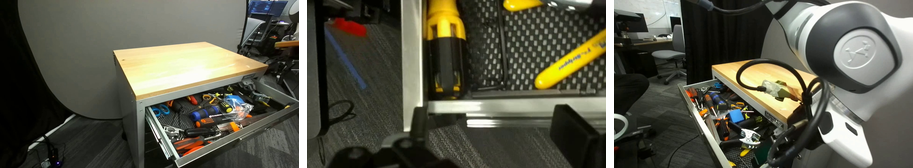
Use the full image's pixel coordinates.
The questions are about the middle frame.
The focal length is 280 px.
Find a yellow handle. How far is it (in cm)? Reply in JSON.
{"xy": [588, 53], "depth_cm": 22.4}
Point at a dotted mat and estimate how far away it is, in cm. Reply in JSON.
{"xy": [524, 53], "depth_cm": 24.8}
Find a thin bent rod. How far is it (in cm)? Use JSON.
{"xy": [503, 53], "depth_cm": 25.2}
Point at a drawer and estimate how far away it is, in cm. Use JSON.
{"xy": [536, 106], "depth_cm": 20.9}
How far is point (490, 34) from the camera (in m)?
0.260
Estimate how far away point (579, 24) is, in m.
0.232
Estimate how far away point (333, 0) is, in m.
0.340
